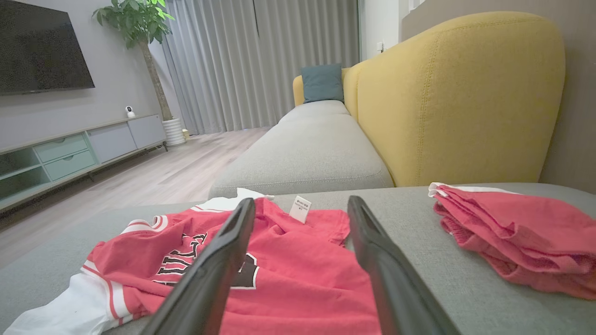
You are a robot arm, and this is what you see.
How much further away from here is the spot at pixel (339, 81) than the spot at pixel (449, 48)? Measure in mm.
approx. 2153 millimetres
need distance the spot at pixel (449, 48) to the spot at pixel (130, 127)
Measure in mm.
approx. 2988 millimetres
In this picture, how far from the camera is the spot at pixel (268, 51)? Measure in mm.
approx. 3434 millimetres
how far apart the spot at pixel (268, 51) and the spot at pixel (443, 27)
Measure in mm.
approx. 3507 millimetres
